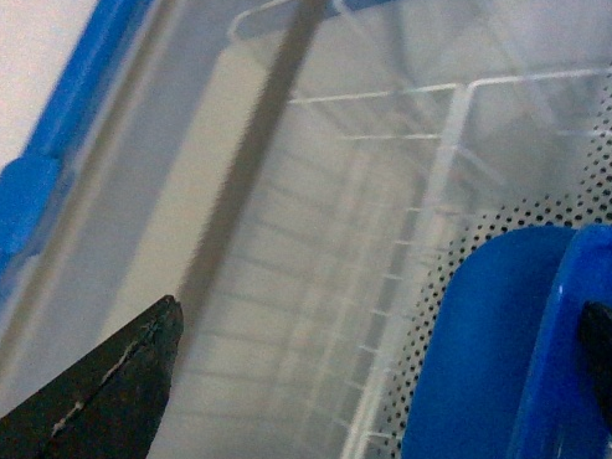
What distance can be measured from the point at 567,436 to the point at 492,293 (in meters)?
0.034

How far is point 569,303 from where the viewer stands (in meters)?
0.092

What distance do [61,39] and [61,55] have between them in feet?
0.046

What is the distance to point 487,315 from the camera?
0.112 m

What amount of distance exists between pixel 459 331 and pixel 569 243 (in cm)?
3.3

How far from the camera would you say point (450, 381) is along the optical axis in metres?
0.112

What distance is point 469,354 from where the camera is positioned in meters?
0.111

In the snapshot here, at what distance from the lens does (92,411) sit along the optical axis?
0.073 metres

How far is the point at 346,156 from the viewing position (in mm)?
486

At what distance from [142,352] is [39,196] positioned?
1.027ft

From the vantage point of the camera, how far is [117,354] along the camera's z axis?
8.2cm

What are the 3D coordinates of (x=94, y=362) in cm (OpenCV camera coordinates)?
(-3.3, 2.1, 8.0)

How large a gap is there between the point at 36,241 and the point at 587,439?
0.358m

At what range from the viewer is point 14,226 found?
355mm

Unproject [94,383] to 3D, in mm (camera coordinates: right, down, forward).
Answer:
(-31, 23, 75)

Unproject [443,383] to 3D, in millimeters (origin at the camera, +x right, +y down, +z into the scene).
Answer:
(32, 36, 113)

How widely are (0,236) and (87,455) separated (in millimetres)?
348

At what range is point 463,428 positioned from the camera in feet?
0.346
